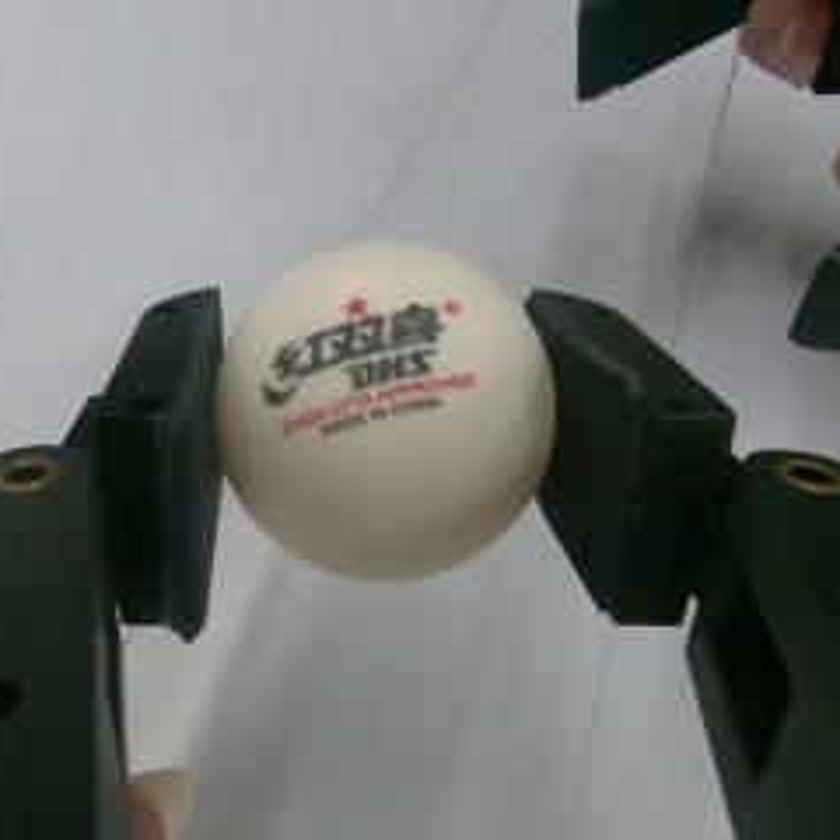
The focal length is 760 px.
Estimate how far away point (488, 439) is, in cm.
7.4
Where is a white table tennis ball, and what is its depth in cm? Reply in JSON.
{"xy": [383, 376], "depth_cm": 7.2}
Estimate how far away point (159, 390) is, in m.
0.079
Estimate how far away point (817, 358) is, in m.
0.222
